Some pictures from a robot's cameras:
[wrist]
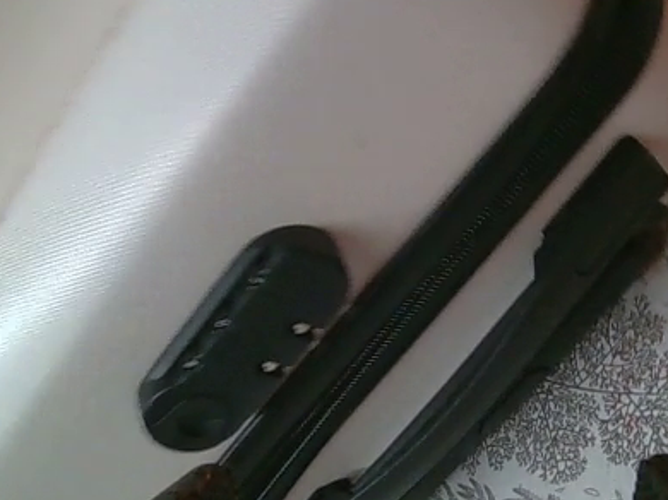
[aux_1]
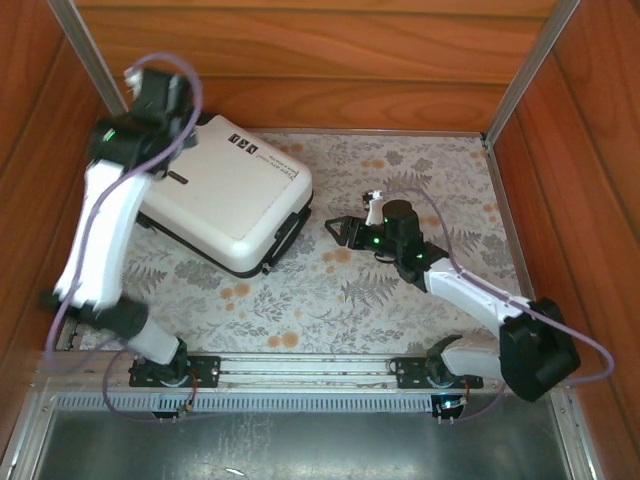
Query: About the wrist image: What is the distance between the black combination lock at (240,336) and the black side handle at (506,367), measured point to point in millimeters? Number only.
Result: 96
